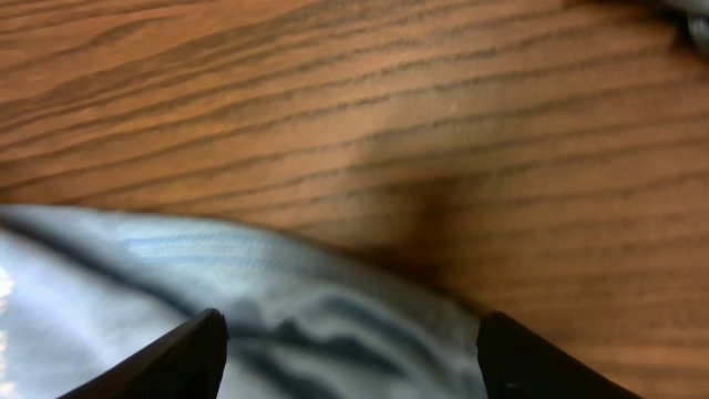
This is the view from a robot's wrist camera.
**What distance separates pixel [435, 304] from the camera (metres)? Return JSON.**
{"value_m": 0.122}

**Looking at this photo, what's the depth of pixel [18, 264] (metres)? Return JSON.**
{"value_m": 0.141}

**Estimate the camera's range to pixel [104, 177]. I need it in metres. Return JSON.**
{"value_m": 0.134}

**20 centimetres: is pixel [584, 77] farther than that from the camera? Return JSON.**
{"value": false}

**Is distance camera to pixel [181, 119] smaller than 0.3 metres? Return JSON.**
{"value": true}

